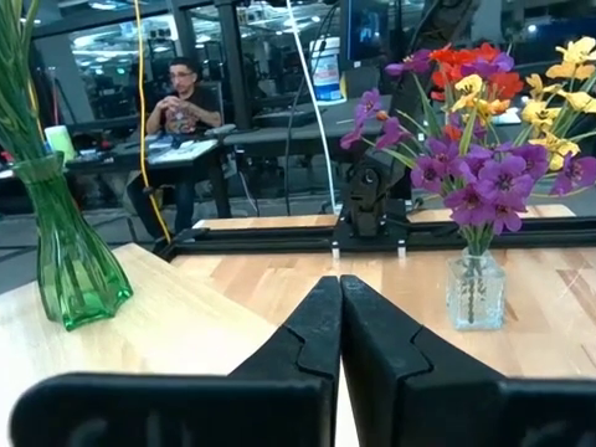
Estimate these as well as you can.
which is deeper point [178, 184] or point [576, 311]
point [178, 184]

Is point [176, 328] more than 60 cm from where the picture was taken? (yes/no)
no

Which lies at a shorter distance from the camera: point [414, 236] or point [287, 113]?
point [414, 236]

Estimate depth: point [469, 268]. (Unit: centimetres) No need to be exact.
about 46 cm

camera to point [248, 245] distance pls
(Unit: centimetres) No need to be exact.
about 73 cm

